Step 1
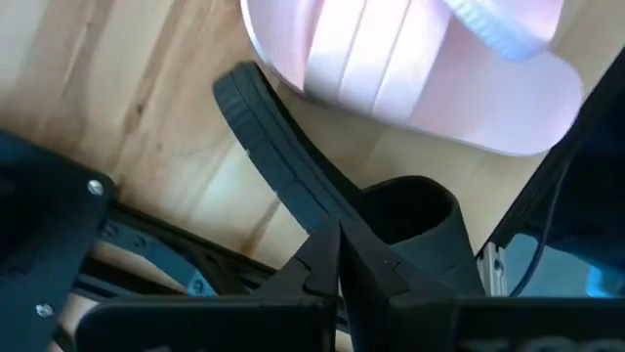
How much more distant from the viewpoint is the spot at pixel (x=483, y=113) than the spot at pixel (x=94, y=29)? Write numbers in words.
Forty-four millimetres.
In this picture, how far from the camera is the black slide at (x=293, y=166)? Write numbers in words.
One hundred sixty-six millimetres.
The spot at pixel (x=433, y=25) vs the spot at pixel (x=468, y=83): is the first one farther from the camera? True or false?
False.
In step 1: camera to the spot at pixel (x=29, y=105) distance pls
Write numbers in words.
Two hundred seventeen millimetres.
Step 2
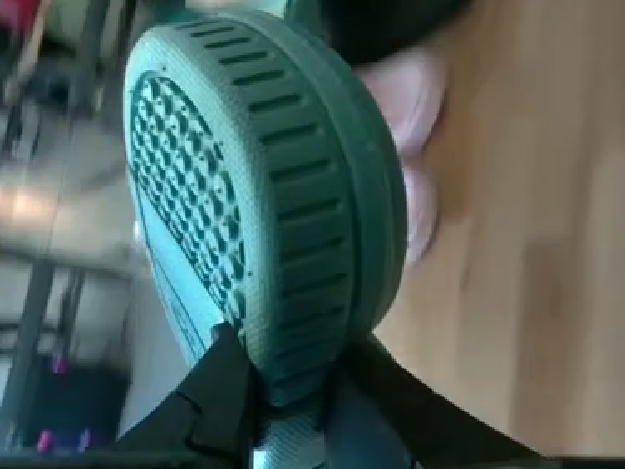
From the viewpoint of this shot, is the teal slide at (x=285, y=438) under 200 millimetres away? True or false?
True.
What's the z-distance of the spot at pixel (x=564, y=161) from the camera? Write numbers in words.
Three hundred eighty-four millimetres.
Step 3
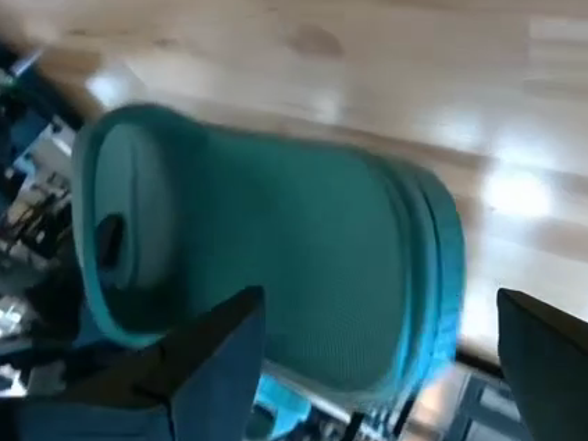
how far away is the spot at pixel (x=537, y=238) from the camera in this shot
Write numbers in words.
Two hundred eighty-one millimetres.
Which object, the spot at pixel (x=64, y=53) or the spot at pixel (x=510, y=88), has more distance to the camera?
The spot at pixel (x=64, y=53).
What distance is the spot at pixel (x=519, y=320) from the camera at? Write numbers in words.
Eighty-seven millimetres.
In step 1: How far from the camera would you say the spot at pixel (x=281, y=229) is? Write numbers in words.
Two hundred seventy millimetres.
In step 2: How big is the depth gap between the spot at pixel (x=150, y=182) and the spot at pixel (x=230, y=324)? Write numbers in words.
Twenty-five millimetres.
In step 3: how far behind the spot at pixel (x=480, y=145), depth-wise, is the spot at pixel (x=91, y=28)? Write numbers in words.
One hundred thirty-four millimetres.
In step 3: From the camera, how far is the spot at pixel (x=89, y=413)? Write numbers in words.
Forty-four millimetres.
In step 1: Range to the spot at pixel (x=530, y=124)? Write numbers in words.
Two hundred fifty millimetres.
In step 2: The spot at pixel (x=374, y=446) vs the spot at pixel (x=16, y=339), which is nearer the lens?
The spot at pixel (x=374, y=446).
